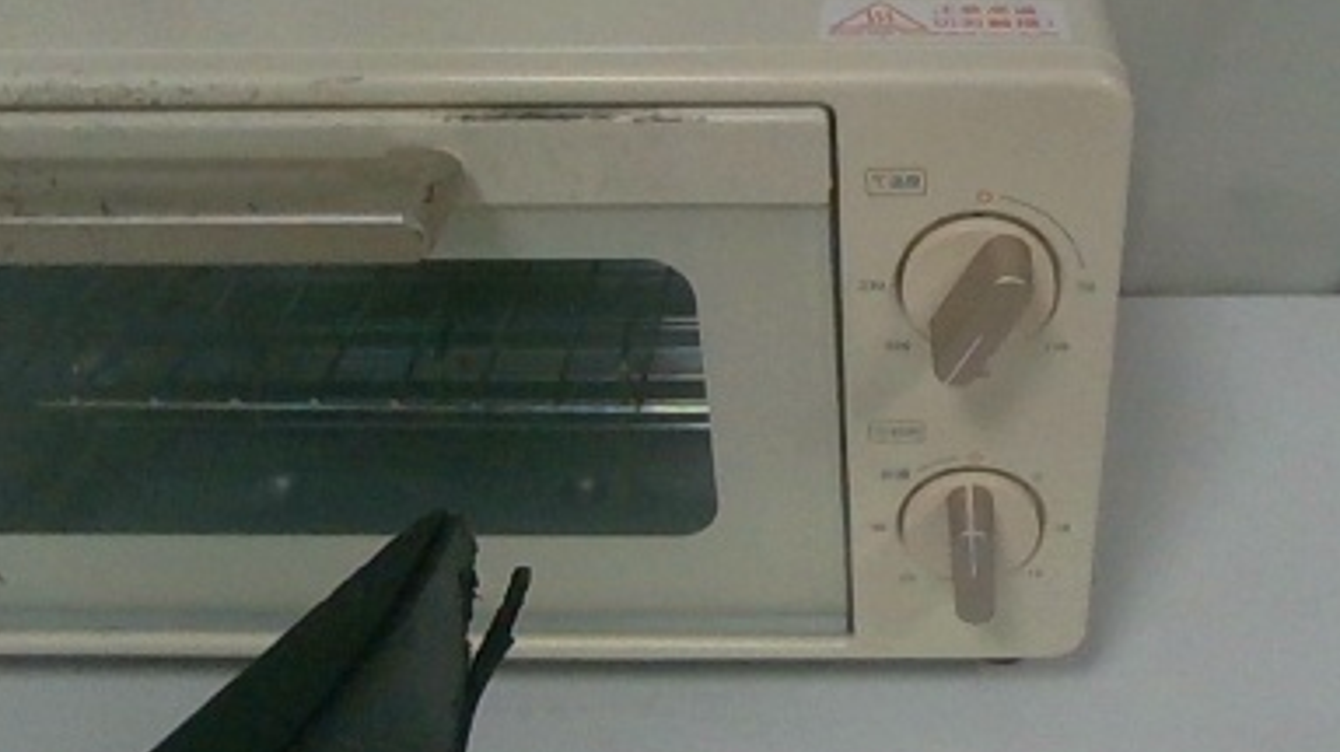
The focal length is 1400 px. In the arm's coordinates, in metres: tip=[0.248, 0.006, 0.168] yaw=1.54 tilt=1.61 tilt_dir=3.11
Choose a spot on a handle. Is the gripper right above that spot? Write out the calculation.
Handle: at (117, 197)
Going straight down, the gripper lands: below the picture
Offset right in the picture: about -0.164 m
Offset up in the picture: about 0.172 m
Picture right, in the arm's axes = (cos(yaw), sin(yaw)) = (cos(1.54), sin(1.54)) = (0.031, 1.000)
Picture up, in the arm's axes = (-sin(yaw), cos(yaw)) = (-1.000, 0.031)
Move = offset right * picture right + offset up * picture up = -0.164 * (0.031, 1.000) + 0.172 * (-1.000, 0.031) = (-0.177, -0.159) m
New position = tip + move = (0.248, 0.006) + (-0.177, -0.159) = (0.071, -0.153) m
Distance to move = sqrt((-0.177)^2 + (-0.159)^2) = 0.238 m
Lined up (within 0.02 m)? 0.238 >= 0.02, so no
